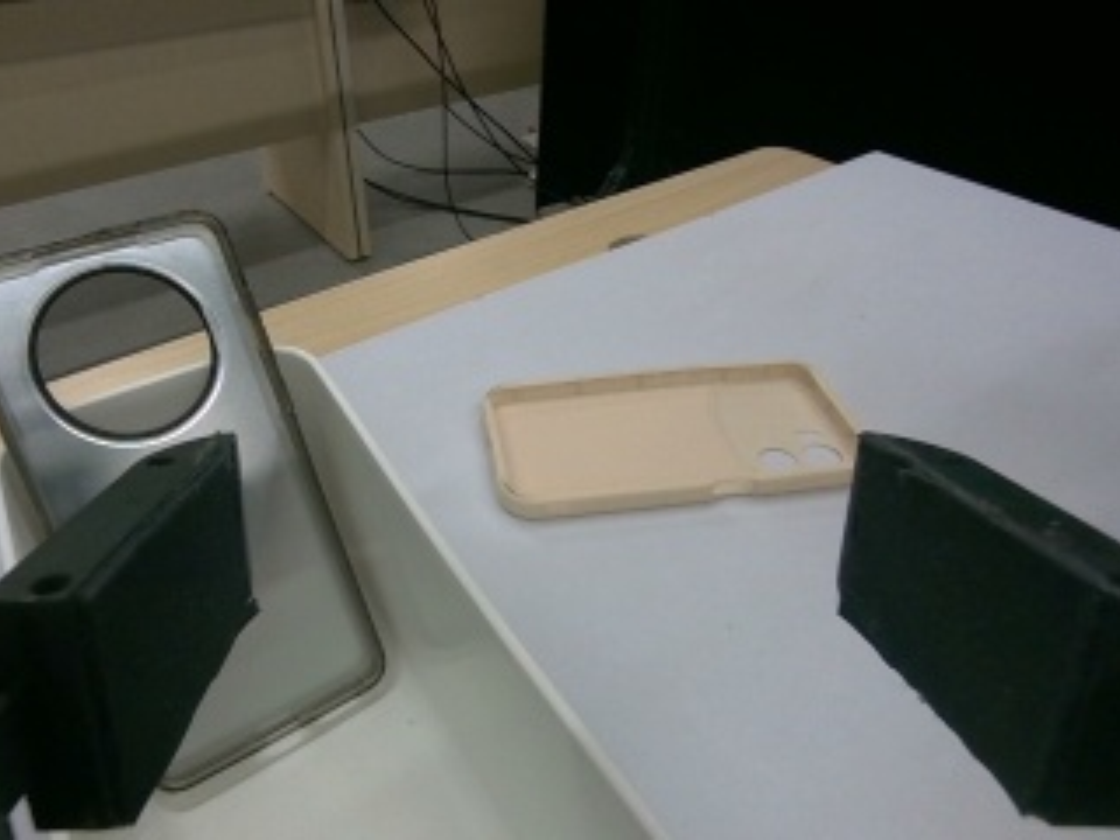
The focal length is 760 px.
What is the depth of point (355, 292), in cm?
50.8
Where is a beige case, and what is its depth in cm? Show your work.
Location: (652, 439)
Edges: (493, 455), (848, 419)
Size in pixels = √((848 − 493)² + (455 − 419)²) = 357 px
Physical size ≈ 16.9 cm
Depth = focal length × physical size / size in pixels = 760 × 16.9 / 357 = 36.0 cm
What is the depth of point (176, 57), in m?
1.438
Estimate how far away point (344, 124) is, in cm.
166.9
